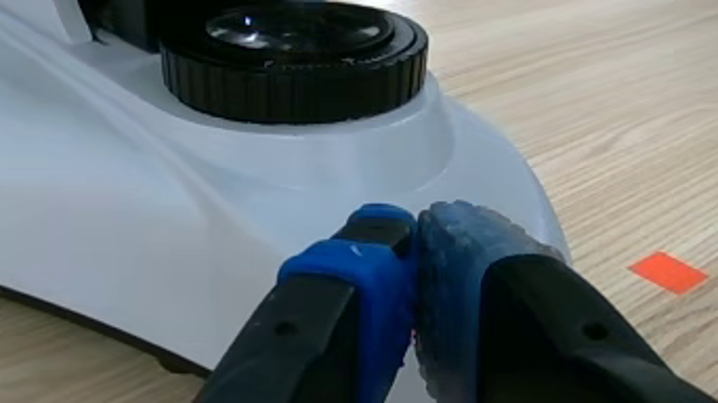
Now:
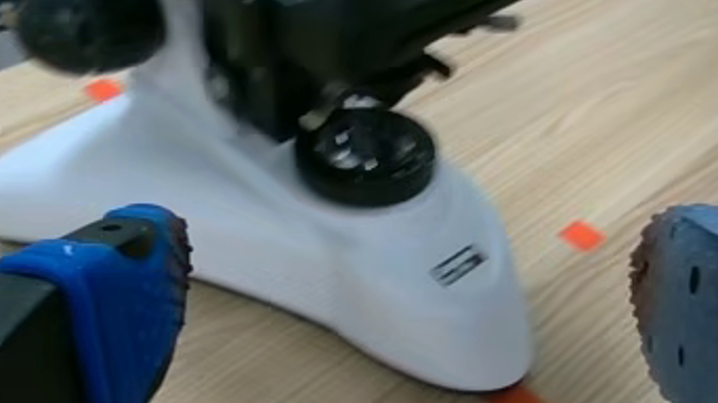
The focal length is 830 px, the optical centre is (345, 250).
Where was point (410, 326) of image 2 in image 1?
hidden
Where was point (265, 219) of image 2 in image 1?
[103, 157]
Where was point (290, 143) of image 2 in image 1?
[172, 48]
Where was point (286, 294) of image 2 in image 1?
[136, 306]
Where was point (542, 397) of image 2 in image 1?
out of view
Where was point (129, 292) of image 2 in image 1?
on the gripper
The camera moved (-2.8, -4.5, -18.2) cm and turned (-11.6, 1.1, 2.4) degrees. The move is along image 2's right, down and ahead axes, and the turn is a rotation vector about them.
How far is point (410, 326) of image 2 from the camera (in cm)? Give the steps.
Match in image 1: hidden, so can't triangulate
Estimated depth ≈ 34.7 cm
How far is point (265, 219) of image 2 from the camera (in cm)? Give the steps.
Match in image 1: (103, 157)
Lens distortion: small
With the camera's turn undone = (103, 157) rotated by (11.6, -1.1, -2.4) degrees = (67, -9)
Disparity in y = -9 - 219 = -228 px
Pixels from centre = -9 - 250 = -259 px
Depth = (focal length × move down - pixels from centre × move ahead) / disparity = (830 × (-4.5) - (-259) × (-18.2)) / (-228) = (-3735 - 4713.8) / (-228) = -8448.8 / (-228) = 37.1 cm
